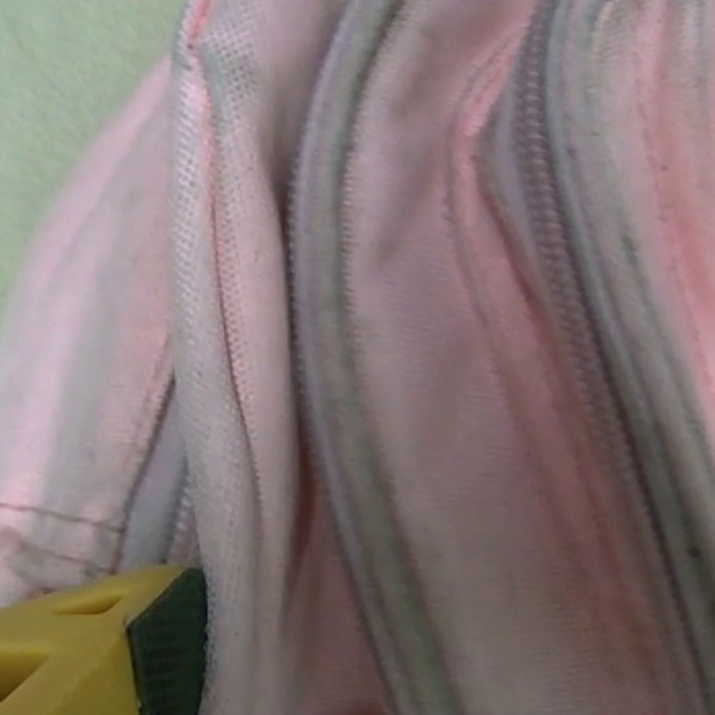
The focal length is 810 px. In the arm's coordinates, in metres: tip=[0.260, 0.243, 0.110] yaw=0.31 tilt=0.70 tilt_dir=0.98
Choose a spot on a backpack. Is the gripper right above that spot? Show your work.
Backpack: at (600, 218)
Where the gripper would land: (445, 595)
Offset right in the picture ≈ 0.015 m
Offset up in the picture ≈ 0.048 m
Picture right, in the arm's axes = (cos(yaw), sin(yaw)) = (cos(0.31), sin(0.31)) = (0.952, 0.305)
Picture up, in the arm's axes = (-sin(yaw), cos(yaw)) = (-0.305, 0.952)
Move = offset right × picture right + offset up × picture up = 0.015 × (0.952, 0.305) + 0.048 × (-0.305, 0.952) = (0.000, 0.050) m
Target = tip + move = (0.260, 0.243) + (0.000, 0.050) = (0.260, 0.293) m
Length of the move = √(0.000² + 0.050²) = 0.050 m
Lined up (within 0.02 m)? 0.050 ≥ 0.02, so no
